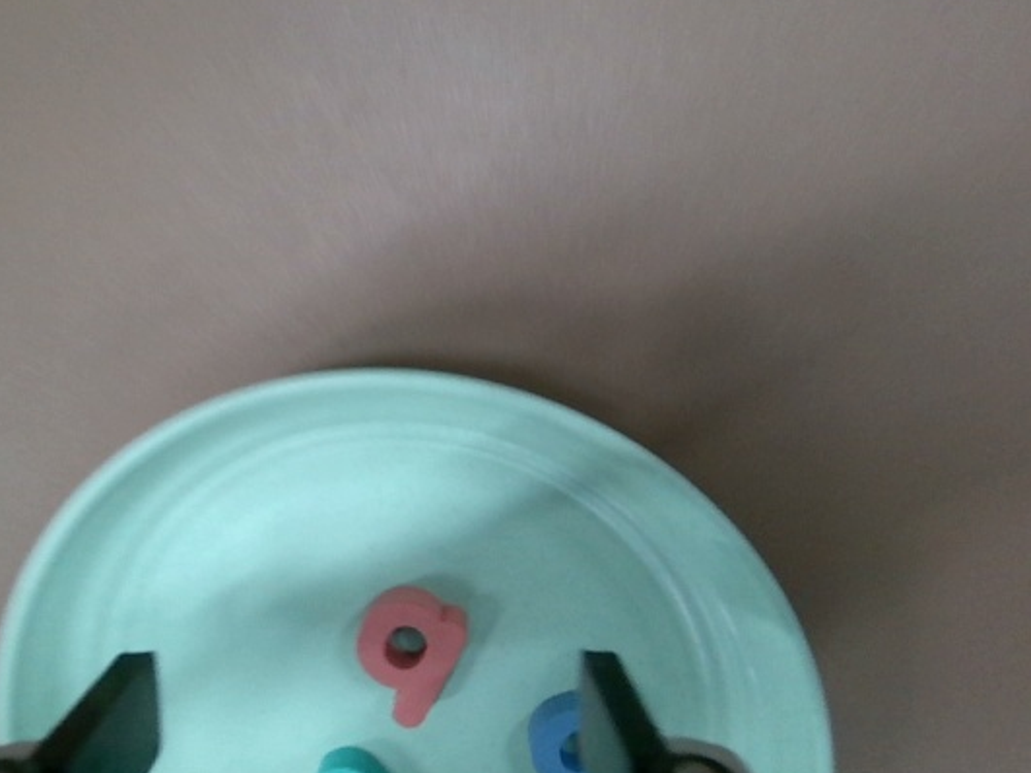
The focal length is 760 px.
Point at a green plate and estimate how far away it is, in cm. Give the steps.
Location: (228, 548)
Opposite edges: (8, 606), (787, 606)
Span in pixels = 787 - 8 = 779 px
Real span ≈ 17.6 cm
Distance from the camera = focal length × real span / span in pixels = 760 × 17.6 / 779 = 17.2 cm
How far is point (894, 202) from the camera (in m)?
0.166
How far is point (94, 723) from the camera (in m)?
0.123
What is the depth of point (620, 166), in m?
0.170
